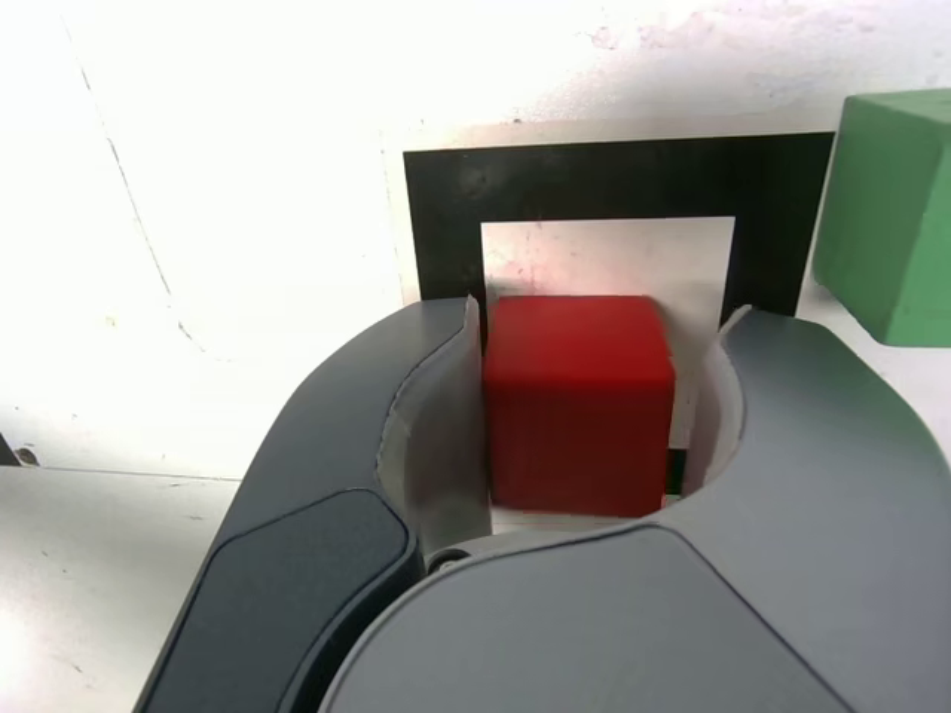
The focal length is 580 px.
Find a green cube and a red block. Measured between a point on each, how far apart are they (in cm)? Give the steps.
Green cube: at (883, 248), depth: about 10.7 cm
Red block: at (580, 372), depth: about 11.8 cm
Offset across the image: about 5.9 cm
Depth offset = 11.8 - 10.7 = 1.1 cm
Total distance = sqrt(offset across the image^2 + depth offset^2) = sqrt(5.9^2 + 1.1^2) = 6.0 cm
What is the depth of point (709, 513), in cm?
6.5
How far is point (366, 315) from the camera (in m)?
0.17
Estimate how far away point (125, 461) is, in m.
0.21
